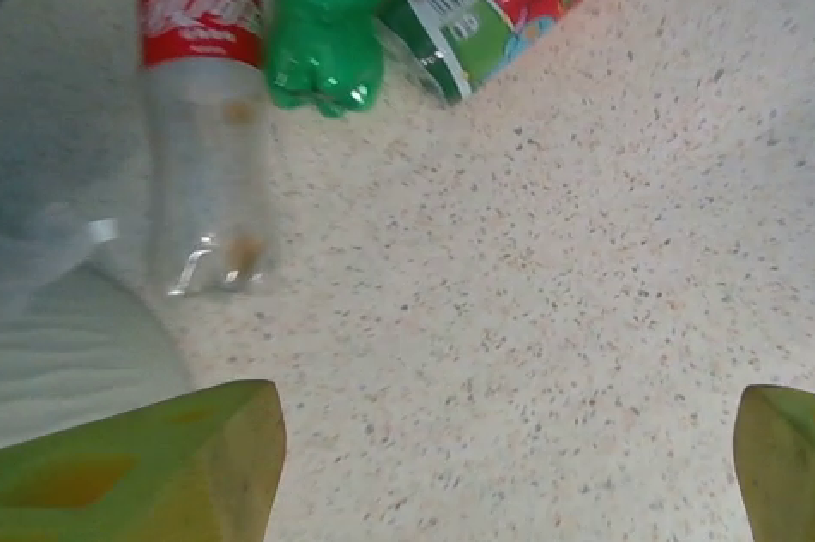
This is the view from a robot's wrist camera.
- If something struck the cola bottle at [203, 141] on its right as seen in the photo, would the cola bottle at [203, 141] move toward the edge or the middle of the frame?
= the edge
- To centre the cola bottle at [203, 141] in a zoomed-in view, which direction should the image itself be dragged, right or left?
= right
